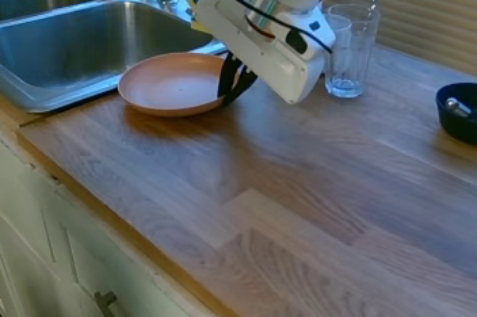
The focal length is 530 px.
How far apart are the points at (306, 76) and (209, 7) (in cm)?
17.1
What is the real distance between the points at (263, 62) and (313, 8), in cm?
10.1
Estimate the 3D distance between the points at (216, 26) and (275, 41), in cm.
9.7
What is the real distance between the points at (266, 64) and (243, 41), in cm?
4.5
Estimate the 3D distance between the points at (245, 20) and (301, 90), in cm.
11.8
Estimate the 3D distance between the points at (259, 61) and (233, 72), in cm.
5.7
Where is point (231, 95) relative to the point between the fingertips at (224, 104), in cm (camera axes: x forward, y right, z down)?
-3.1, 1.2, -1.2
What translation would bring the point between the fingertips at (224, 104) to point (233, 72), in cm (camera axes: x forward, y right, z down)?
-5.2, 1.6, -4.3
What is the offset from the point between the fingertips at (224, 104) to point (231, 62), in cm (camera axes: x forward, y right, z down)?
-5.6, 1.3, -5.6
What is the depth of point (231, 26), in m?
0.717
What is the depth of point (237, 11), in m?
0.701
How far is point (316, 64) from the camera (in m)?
0.673
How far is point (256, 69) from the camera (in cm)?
72.1
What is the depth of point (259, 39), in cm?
70.2
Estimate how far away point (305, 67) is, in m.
0.666
